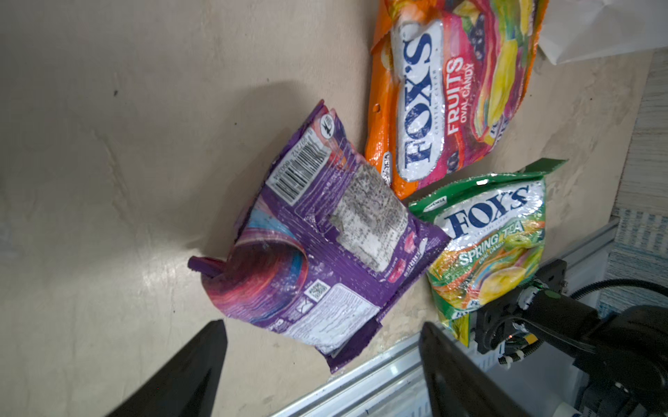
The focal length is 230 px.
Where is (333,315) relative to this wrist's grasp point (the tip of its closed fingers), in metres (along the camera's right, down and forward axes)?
(0.007, 0.018, 0.056)

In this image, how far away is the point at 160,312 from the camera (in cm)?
13.9

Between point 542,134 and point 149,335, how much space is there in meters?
0.41

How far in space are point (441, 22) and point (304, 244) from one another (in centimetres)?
14.2

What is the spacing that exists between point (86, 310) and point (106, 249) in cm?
3.4

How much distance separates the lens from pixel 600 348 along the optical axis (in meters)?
0.24

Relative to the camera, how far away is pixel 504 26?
149mm

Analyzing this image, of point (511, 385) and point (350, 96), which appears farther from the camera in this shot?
point (511, 385)

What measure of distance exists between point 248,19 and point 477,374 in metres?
0.17

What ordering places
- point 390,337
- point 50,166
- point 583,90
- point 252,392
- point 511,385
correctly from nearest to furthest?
point 50,166
point 252,392
point 390,337
point 583,90
point 511,385

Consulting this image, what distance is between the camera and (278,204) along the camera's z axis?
0.371 ft

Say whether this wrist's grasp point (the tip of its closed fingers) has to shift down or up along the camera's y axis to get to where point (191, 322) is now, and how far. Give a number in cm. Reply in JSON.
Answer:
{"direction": "down", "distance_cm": 2.1}

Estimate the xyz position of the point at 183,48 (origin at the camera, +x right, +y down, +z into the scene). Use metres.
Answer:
(-0.071, -0.073, 0.118)

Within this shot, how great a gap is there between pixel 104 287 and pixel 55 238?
0.03 meters

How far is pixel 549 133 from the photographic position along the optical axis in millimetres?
278

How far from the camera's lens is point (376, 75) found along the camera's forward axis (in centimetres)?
15.0

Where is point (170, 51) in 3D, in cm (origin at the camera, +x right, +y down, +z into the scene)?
(-7.6, -7.1, 11.7)

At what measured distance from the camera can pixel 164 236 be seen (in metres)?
0.13

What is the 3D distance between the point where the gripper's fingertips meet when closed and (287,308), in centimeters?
4.5

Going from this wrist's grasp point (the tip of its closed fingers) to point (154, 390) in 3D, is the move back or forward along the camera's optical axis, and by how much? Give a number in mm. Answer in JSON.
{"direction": "back", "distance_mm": 32}

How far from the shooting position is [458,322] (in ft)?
0.77

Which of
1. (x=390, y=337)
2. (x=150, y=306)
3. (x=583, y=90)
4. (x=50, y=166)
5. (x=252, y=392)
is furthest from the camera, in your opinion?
(x=583, y=90)

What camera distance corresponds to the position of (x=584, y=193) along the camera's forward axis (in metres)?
0.35

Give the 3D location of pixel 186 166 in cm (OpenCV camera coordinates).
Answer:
(-7.6, -1.9, 13.0)

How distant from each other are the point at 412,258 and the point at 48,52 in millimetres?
217

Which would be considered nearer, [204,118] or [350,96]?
[204,118]

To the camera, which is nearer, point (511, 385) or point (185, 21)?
point (185, 21)
